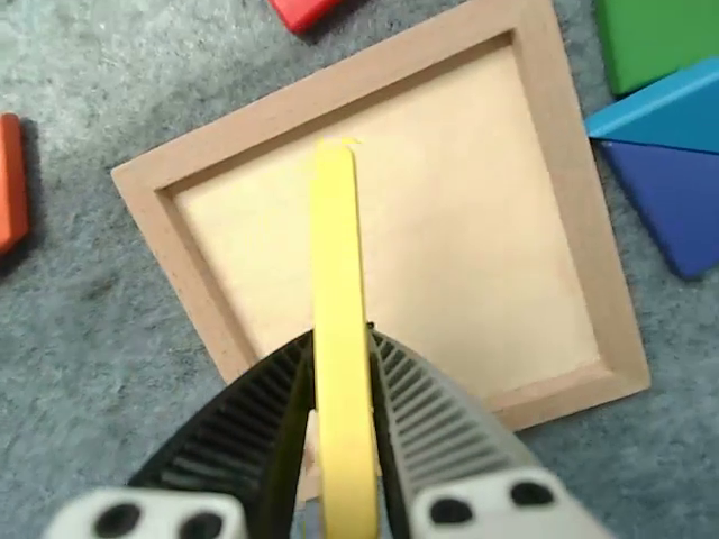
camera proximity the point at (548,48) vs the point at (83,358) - The point at (548,48).
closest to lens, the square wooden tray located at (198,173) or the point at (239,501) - The point at (239,501).
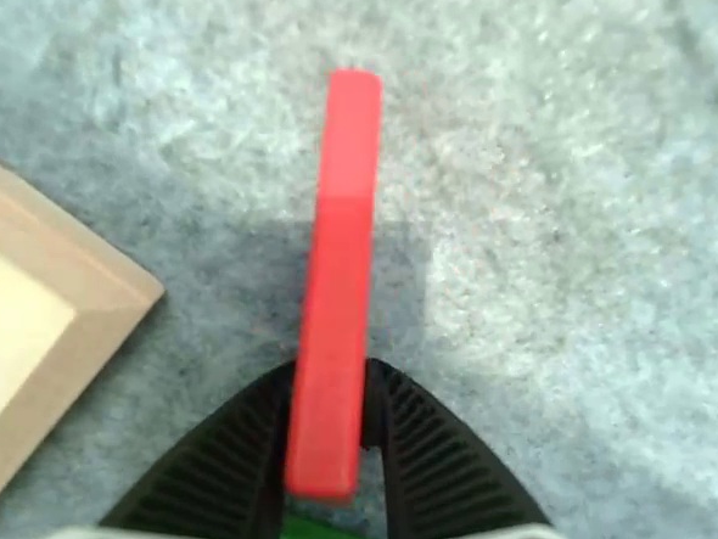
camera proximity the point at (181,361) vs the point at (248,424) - The point at (248,424).
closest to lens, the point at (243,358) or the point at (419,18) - The point at (419,18).
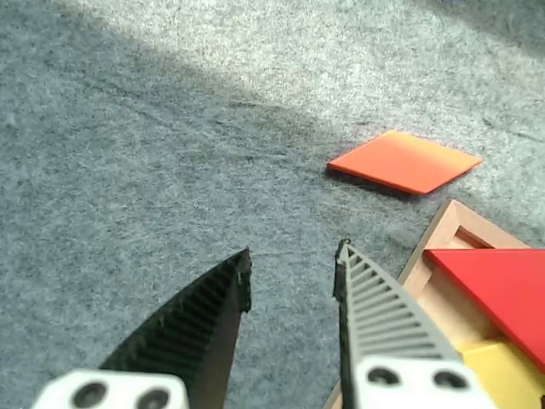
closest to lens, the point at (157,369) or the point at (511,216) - The point at (157,369).
